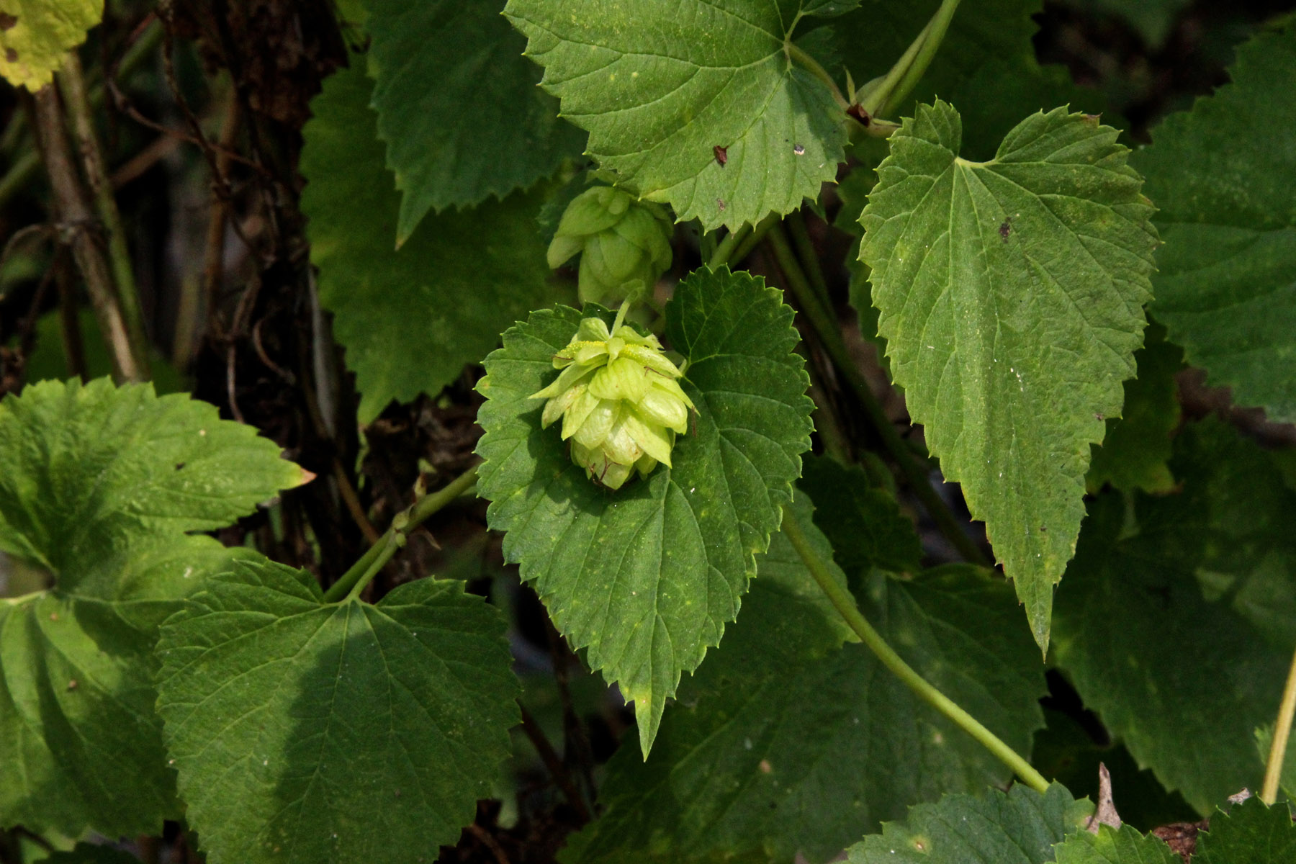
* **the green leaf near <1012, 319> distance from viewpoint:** 288 mm
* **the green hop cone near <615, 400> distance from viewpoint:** 268 mm
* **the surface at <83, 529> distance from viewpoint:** 355 mm
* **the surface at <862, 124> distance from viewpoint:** 296 mm
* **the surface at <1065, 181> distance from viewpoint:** 291 mm
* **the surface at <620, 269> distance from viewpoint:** 293 mm
